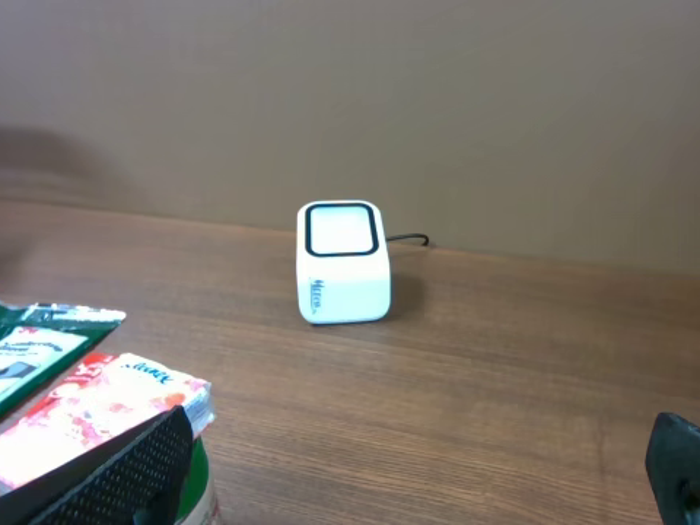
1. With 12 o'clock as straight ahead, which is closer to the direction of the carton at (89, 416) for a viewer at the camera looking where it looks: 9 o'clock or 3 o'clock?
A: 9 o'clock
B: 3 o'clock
A
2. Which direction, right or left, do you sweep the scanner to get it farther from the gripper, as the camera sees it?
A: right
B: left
B
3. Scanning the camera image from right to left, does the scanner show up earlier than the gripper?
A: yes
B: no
B
